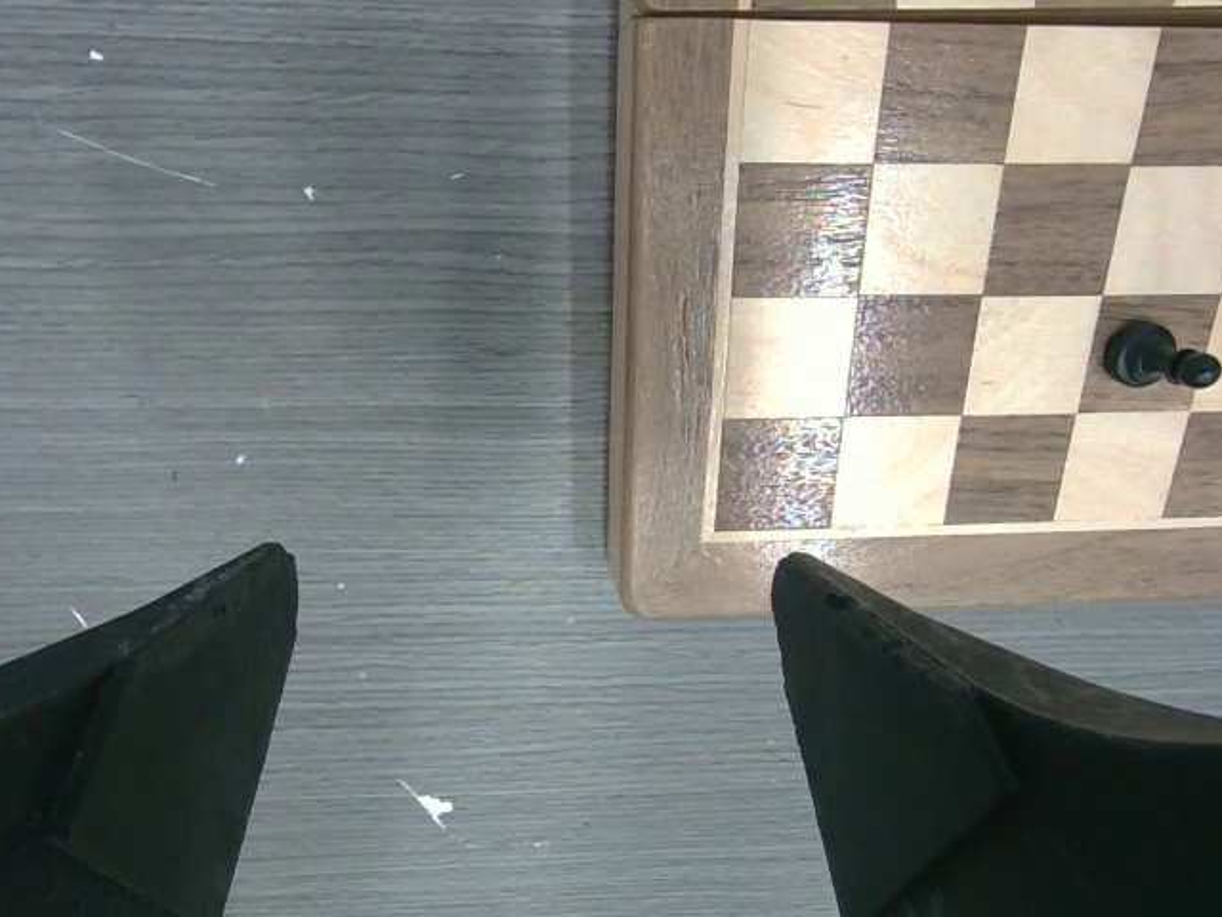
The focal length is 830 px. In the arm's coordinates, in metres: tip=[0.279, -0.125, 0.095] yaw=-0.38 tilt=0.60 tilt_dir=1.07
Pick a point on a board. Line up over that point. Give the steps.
Board: at (925, 195)
Going straight down, the gripper lands at: (511, 446)
Gap right in the image ≈ 0.094 m
Gap up in the image ≈ 0.064 m
Image right, in the arm's axes = (cos(yaw), sin(yaw)) = (cos(-0.38), sin(-0.38)) = (0.929, -0.371)
Image up, in the arm's axes = (-sin(yaw), cos(yaw)) = (0.371, 0.929)
Move = gap right × image right + gap up × image up = 0.094 × (0.929, -0.371) + 0.064 × (0.371, 0.929) = (0.111, 0.025) m
Target = tip + move = (0.279, -0.125) + (0.111, 0.025) = (0.390, -0.100) m
Distance to move = √(0.111² + 0.025²) = 0.114 m
Already lined up (within 0.02 m)? 0.114 ≥ 0.02, so no
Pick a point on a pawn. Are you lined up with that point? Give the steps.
Pawn: at (1144, 358)
Going straight down, the gripper lands at: (511, 446)
Gap right in the image ≈ 0.150 m
Gap up in the image ≈ 0.028 m
Image right, in the arm's axes = (cos(yaw), sin(yaw)) = (cos(-0.38), sin(-0.38)) = (0.929, -0.371)
Image up, in the arm's axes = (-sin(yaw), cos(yaw)) = (0.371, 0.929)
Move = gap right × image right + gap up × image up = 0.150 × (0.929, -0.371) + 0.028 × (0.371, 0.929) = (0.150, -0.030) m
Target = tip + move = (0.279, -0.125) + (0.150, -0.030) = (0.429, -0.155) m
Distance to move = √(0.150² + (-0.030)²) = 0.153 m
Lined up (within 0.02 m)? 0.153 ≥ 0.02, so no
